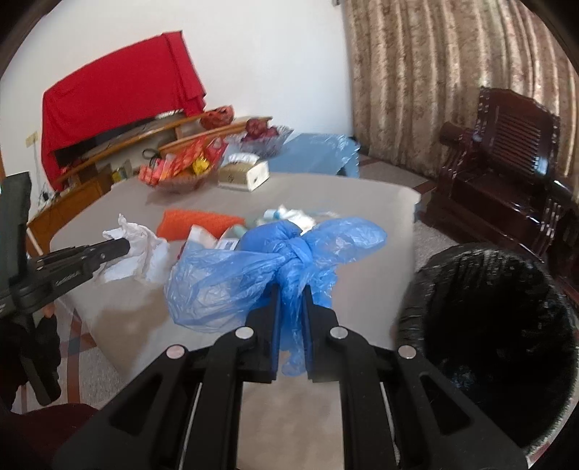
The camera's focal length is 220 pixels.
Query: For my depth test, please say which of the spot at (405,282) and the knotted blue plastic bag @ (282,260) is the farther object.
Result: spot at (405,282)
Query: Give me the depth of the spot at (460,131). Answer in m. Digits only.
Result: 0.785
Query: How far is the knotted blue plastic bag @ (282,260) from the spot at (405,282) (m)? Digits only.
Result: 0.220
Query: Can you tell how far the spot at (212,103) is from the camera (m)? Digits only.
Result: 1.529
